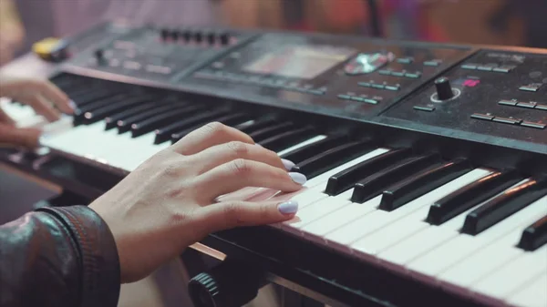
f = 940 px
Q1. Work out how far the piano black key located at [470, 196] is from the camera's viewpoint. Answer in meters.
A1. Somewhere near 0.636 meters.

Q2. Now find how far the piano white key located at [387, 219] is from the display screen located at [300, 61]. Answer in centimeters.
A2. 33.6 centimeters

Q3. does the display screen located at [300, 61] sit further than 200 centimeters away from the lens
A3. no

